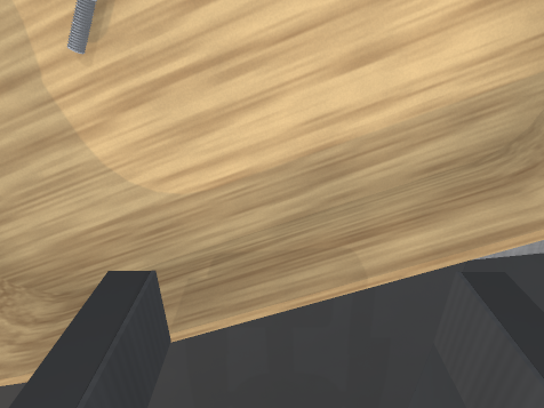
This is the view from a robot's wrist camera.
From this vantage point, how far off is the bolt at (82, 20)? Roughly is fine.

12 cm

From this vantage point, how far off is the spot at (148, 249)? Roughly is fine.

17 cm

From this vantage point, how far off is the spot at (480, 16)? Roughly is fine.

12 cm

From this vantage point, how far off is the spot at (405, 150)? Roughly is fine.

15 cm

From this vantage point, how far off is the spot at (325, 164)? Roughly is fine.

15 cm

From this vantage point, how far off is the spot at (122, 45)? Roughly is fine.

13 cm

